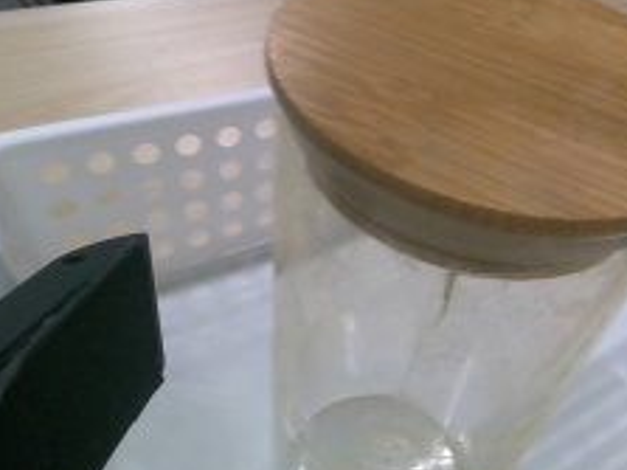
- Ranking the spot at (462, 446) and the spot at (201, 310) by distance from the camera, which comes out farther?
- Probably the spot at (201, 310).
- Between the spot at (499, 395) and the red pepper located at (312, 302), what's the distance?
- I can't tell, because I don't see any red pepper.
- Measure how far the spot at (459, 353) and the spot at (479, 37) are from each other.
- The distance is about 4.8 centimetres.
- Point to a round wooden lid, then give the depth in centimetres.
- (496, 88), 8.1 centimetres
